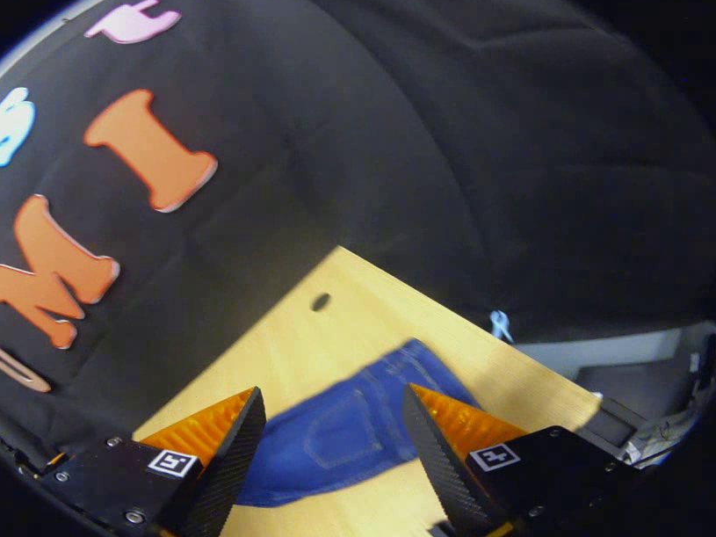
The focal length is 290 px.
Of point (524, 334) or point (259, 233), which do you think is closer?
point (259, 233)

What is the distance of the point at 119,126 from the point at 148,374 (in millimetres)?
756

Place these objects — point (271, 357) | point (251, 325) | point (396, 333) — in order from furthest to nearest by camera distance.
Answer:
1. point (251, 325)
2. point (271, 357)
3. point (396, 333)

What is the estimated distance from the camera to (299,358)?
507 millimetres

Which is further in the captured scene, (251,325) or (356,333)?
(251,325)

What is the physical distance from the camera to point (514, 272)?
0.734 meters

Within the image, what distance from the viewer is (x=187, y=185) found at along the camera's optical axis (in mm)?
494

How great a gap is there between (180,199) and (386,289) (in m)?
0.476

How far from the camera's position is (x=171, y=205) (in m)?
0.492

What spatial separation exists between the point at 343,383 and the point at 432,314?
0.178m

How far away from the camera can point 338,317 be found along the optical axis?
0.532 meters

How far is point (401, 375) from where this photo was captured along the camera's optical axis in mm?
347

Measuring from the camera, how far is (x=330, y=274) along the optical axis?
26.43 inches

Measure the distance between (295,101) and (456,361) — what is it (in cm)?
66.4

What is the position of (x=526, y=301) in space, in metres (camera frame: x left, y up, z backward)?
(-0.549, -0.119, -0.790)

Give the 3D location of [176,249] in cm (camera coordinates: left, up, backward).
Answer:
(40.3, 5.0, -53.4)

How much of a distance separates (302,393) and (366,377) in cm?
13.6

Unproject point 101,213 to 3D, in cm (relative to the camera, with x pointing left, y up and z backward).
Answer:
(53.7, 13.8, -40.0)

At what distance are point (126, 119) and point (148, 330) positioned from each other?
0.586 metres

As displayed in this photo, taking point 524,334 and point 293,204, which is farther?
point 524,334

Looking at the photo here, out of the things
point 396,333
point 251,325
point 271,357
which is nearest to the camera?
point 396,333

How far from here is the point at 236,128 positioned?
0.501 metres

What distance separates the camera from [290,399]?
1.421ft
